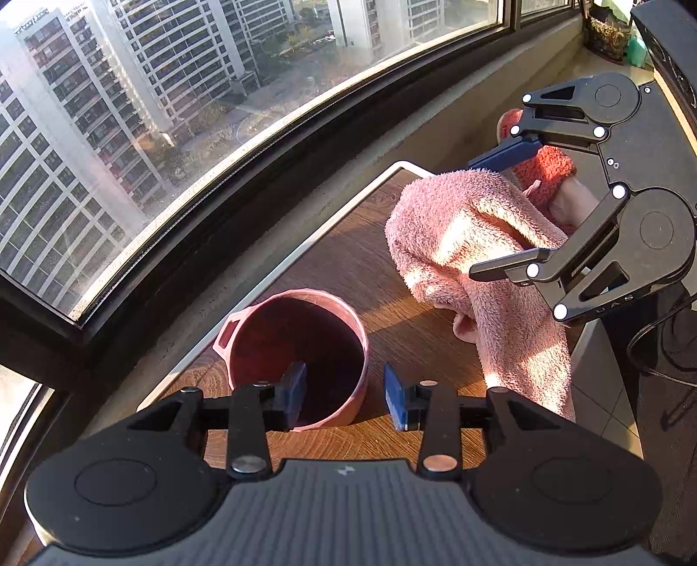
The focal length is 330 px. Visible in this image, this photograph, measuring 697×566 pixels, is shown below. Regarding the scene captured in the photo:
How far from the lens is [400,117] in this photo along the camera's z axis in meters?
0.431

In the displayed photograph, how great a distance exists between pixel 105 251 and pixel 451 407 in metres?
0.347

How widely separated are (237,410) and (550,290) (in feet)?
0.469

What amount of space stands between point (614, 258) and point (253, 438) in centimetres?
15.1

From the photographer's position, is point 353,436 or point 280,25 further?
point 280,25

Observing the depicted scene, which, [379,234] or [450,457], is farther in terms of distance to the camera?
[379,234]

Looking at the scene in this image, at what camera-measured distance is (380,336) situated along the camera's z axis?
10.61 inches

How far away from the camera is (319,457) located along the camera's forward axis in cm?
22.6

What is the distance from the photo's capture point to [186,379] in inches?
10.71

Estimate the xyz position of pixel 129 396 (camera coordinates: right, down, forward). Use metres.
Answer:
(-0.240, 0.117, 0.290)

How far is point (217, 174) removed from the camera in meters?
0.337

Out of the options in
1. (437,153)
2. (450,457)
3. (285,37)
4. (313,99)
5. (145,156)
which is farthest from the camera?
(437,153)

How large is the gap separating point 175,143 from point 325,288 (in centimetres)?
21.8

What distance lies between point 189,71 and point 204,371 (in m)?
0.295

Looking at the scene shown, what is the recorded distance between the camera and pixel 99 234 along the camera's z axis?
0.847 feet

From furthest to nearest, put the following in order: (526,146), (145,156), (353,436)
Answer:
(145,156)
(353,436)
(526,146)

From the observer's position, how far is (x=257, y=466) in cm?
5.7

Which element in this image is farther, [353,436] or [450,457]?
[353,436]

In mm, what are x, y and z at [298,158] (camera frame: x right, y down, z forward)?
(-54, -154, 354)

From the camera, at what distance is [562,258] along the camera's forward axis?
131 mm

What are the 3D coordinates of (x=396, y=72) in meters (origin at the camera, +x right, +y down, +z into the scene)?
(0.078, -0.337, 0.416)

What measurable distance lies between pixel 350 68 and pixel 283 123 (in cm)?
14.1

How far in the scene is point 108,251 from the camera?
0.905ft
